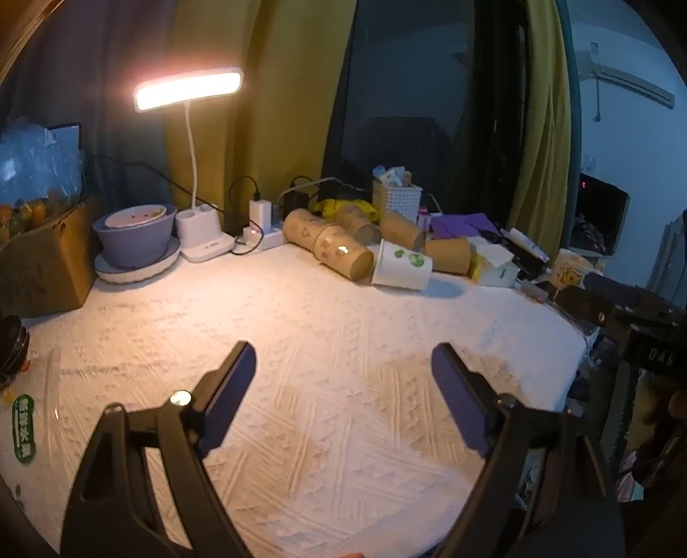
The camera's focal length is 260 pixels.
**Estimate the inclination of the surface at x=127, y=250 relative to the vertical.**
18 degrees.

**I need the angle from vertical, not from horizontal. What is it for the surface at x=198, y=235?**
7 degrees.

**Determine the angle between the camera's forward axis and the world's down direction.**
61 degrees.

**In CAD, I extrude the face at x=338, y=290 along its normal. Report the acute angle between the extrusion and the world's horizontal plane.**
90 degrees.

